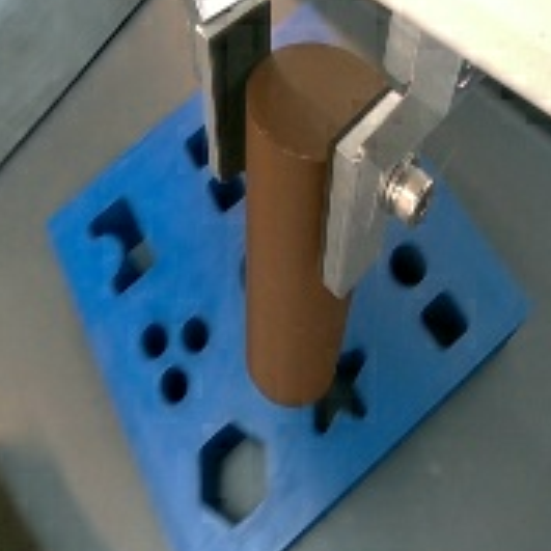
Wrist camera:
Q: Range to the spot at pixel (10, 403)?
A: About 0.361 metres.
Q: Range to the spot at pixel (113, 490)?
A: About 0.331 metres.
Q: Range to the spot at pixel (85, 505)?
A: About 0.331 metres.
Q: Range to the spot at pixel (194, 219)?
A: About 0.327 metres.
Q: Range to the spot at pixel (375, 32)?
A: About 0.407 metres.
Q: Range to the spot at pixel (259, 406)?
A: About 0.283 metres.
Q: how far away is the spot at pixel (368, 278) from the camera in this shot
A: About 0.298 metres.
